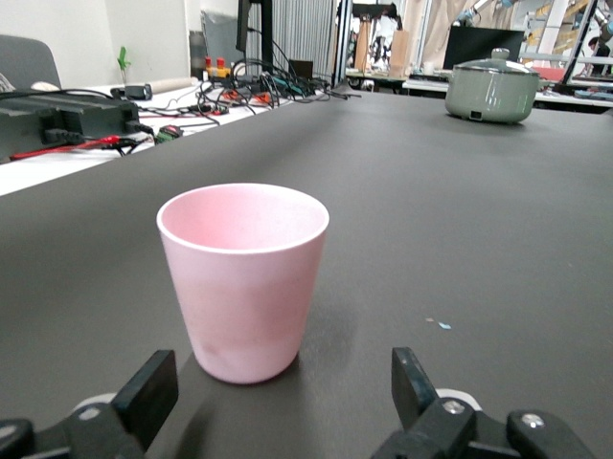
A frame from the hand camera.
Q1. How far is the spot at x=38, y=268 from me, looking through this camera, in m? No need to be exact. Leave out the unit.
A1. 0.26

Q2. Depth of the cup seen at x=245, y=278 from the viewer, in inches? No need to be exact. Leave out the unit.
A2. 6

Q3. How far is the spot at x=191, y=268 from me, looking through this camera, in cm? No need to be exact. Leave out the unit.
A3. 15

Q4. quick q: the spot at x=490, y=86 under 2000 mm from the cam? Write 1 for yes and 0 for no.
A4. 1

